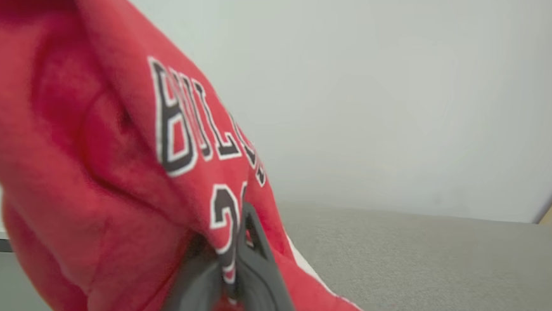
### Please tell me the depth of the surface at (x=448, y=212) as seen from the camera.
0.974 m

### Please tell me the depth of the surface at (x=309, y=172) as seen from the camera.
0.796 m

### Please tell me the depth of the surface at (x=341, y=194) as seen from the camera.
0.847 m

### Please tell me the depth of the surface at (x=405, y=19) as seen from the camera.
0.716 m

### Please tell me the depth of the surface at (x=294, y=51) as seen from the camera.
0.673 m

